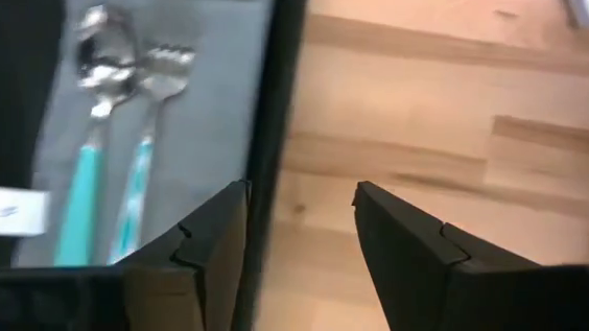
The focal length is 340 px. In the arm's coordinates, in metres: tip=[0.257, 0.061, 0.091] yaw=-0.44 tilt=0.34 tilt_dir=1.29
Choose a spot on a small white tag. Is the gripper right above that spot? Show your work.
Small white tag: at (1, 211)
Where the gripper would land: (301, 165)
Error right in the image ≈ -0.168 m
Error up in the image ≈ -0.024 m
Image right, in the arm's axes = (cos(yaw), sin(yaw)) = (cos(-0.44), sin(-0.44)) = (0.905, -0.426)
Image up, in the arm's axes = (-sin(yaw), cos(yaw)) = (0.426, 0.905)
Move = error right · image right + error up · image up = -0.168 · (0.905, -0.426) + (-0.024) · (0.426, 0.905) = (-0.162, 0.050) m
Goal = tip + move = (0.257, 0.061) + (-0.162, 0.050) = (0.095, 0.111) m
Distance to move = √((-0.162)² + 0.050²) = 0.170 m
Lined up (within 0.02 m)? 0.170 ≥ 0.02, so no
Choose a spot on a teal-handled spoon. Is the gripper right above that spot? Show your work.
Teal-handled spoon: at (91, 154)
Where the gripper would land: (301, 165)
Error right in the image ≈ -0.129 m
Error up in the image ≈ 0.008 m
Image right, in the arm's axes = (cos(yaw), sin(yaw)) = (cos(-0.44), sin(-0.44)) = (0.905, -0.426)
Image up, in the arm's axes = (-sin(yaw), cos(yaw)) = (0.426, 0.905)
Move = error right · image right + error up · image up = -0.129 · (0.905, -0.426) + 0.008 · (0.426, 0.905) = (-0.113, 0.062) m
Goal = tip + move = (0.257, 0.061) + (-0.113, 0.062) = (0.144, 0.123) m
Distance to move = √((-0.113)² + 0.062²) = 0.129 m
Lined up (within 0.02 m)? 0.129 ≥ 0.02, so no
